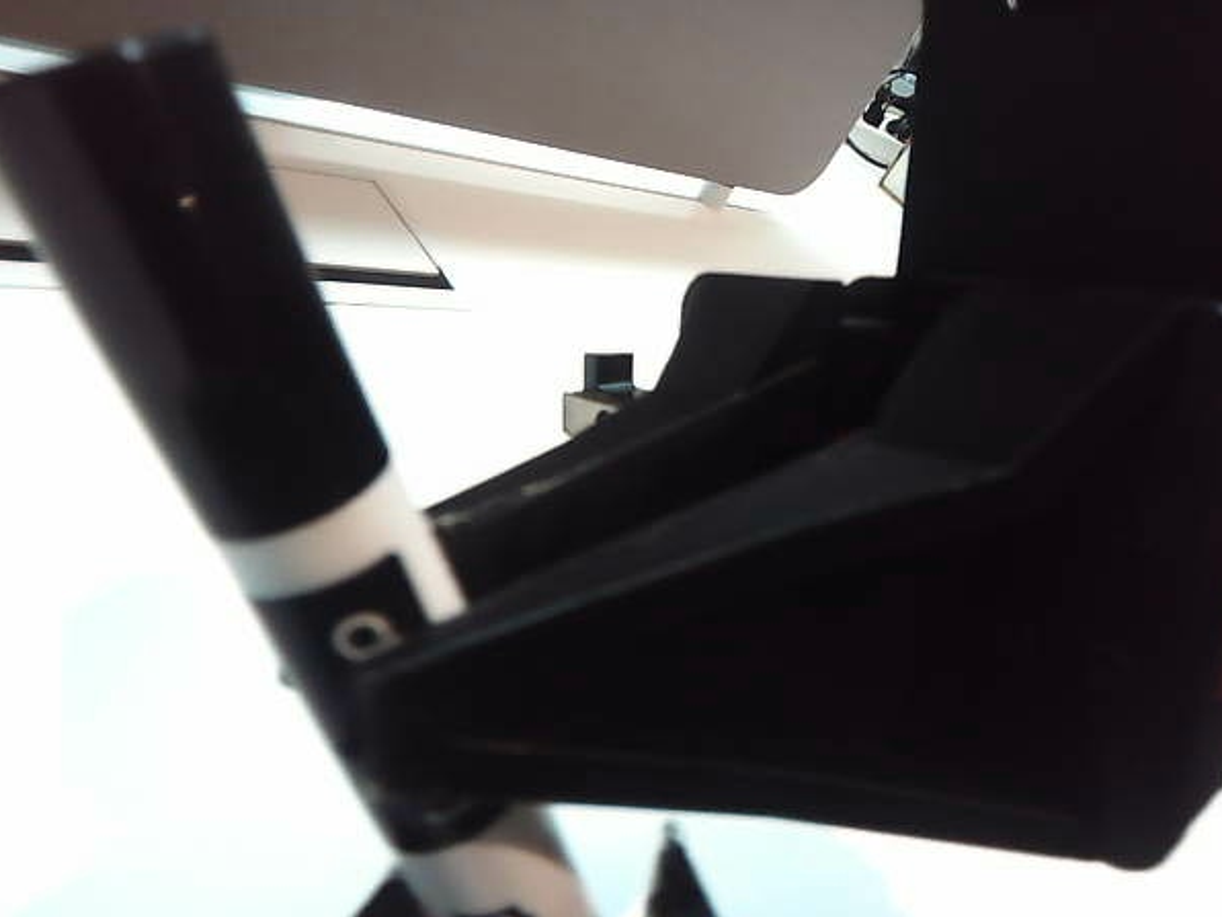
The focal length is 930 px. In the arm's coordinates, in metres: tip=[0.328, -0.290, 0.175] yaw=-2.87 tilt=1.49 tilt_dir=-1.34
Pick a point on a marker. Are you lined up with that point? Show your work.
Marker: pixel (124, 148)
Where the gripper would land, going straight down: (545, 867)
Offset right in the image: about -0.048 m
Offset up in the image: about -0.001 m
Image right, in the arm's axes = (cos(yaw), sin(yaw)) = (cos(-2.87), sin(-2.87)) = (-0.963, -0.268)
Image up, in the arm's axes = (-sin(yaw), cos(yaw)) = (0.268, -0.963)
Move = offset right * image right + offset up * image up = -0.048 * (-0.963, -0.268) + (-0.001) * (0.268, -0.963) = (0.046, 0.014) m
Target = tip + move = (0.328, -0.290) + (0.046, 0.014) = (0.374, -0.276) m
Length of the move = sqrt(0.046^2 + 0.014^2) = 0.048 m
Lined up (within 0.02 m)? 0.048 >= 0.02, so no
